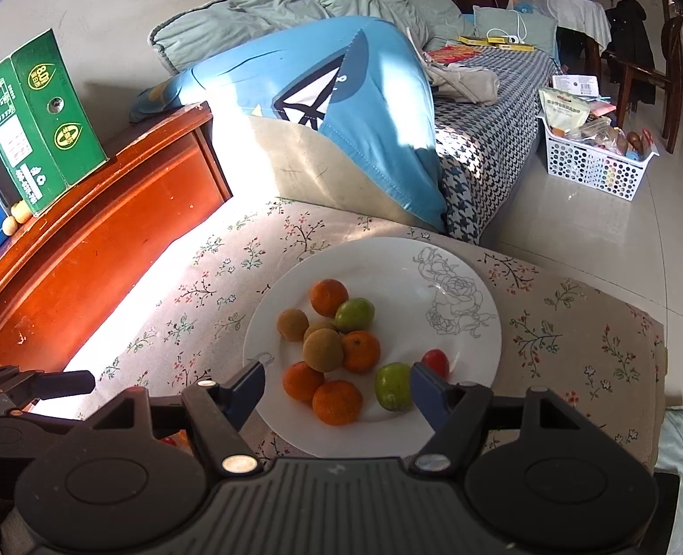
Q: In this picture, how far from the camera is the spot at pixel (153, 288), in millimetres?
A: 379 millimetres.
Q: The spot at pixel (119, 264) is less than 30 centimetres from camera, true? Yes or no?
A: No.
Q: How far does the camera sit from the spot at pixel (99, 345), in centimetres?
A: 32.8 centimetres.
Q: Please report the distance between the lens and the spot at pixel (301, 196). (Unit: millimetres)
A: 411 millimetres.
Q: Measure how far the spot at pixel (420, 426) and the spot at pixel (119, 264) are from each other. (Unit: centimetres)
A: 41.1 centimetres.
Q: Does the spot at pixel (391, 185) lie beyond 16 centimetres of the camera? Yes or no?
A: Yes.
